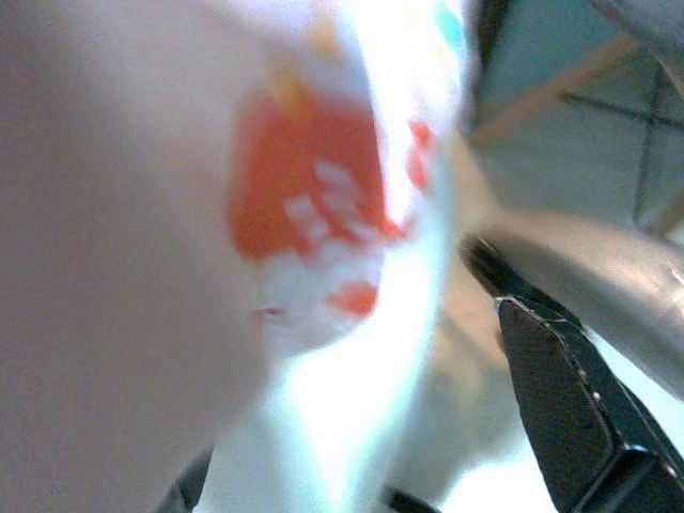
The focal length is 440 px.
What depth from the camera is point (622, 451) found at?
6.3 centimetres

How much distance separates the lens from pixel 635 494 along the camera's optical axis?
0.064 metres

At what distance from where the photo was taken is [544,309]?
97 millimetres

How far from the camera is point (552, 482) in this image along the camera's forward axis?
78 millimetres

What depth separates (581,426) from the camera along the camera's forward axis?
2.82 inches

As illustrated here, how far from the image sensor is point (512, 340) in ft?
0.352

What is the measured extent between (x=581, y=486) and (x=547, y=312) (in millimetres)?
35

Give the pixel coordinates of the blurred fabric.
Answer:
(299, 214)

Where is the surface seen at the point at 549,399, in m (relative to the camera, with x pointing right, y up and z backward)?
(0.039, -0.027, -0.082)

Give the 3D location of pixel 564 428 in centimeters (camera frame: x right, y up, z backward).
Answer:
(3.9, -3.1, -7.7)

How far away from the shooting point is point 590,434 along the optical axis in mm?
69

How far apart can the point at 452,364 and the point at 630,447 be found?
77.5 centimetres

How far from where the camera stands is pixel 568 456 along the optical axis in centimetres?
7.5
